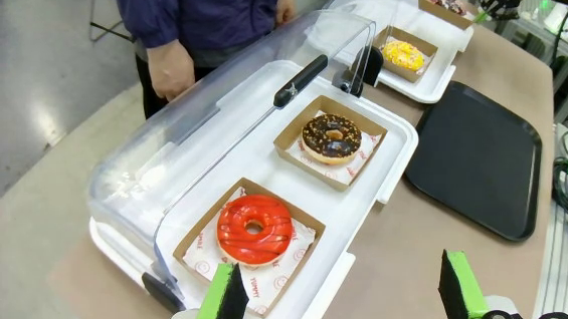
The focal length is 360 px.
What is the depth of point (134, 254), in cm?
37.8
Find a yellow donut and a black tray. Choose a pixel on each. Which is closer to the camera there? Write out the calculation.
Yellow donut: at (400, 53), depth ~ 73.5 cm
Black tray: at (475, 162), depth ~ 63.1 cm
Depths: 63.1 < 73.5
Closer to the camera: black tray
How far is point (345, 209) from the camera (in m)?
0.506
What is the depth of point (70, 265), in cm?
37.6
